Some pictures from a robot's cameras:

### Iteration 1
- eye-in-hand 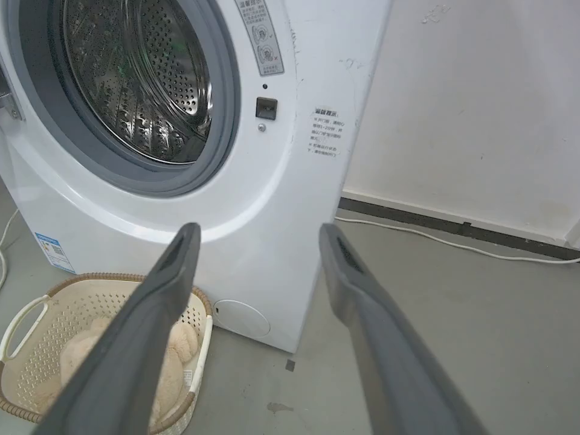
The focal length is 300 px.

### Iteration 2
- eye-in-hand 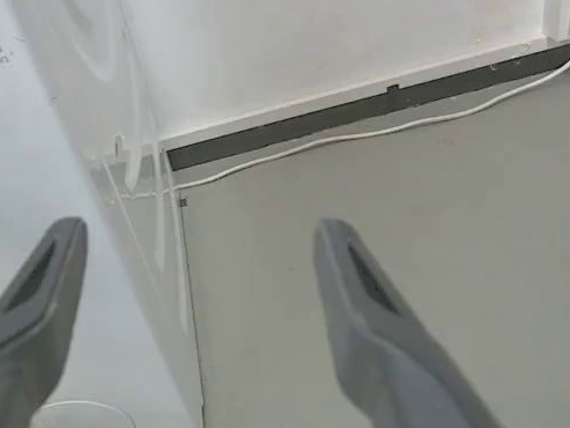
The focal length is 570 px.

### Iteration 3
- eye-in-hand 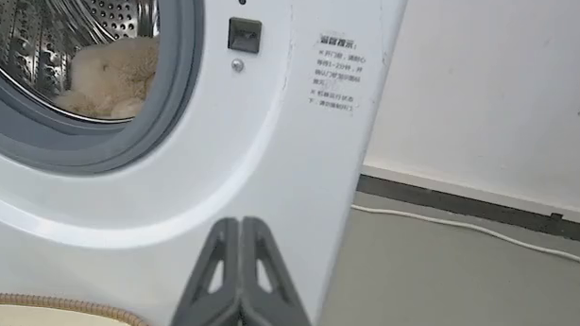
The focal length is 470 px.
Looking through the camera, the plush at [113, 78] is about 0.60 m away.
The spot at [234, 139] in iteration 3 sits 0.39 m from the camera.
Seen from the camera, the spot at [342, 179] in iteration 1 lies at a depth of 0.35 m.
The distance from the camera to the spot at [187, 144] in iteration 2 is 1.01 m.
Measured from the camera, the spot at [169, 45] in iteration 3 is 0.37 m away.
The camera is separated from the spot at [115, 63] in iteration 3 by 0.61 m.
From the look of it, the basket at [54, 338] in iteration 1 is 0.48 m from the camera.
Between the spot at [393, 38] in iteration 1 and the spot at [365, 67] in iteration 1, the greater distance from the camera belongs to the spot at [393, 38] in iteration 1.
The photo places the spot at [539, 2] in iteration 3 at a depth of 0.83 m.
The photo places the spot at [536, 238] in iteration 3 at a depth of 0.95 m.
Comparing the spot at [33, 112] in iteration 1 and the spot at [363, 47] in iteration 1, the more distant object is the spot at [33, 112] in iteration 1.
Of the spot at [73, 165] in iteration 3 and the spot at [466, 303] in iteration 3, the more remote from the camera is the spot at [466, 303] in iteration 3.
